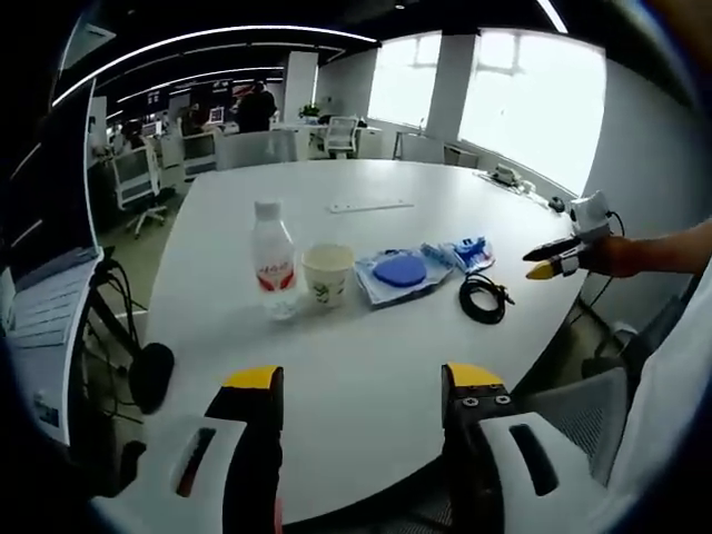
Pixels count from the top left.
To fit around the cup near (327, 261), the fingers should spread 6 centimeters.
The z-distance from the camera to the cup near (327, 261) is 35 centimeters.
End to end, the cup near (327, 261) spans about 9 centimeters.
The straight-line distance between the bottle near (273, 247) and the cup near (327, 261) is 11 centimeters.
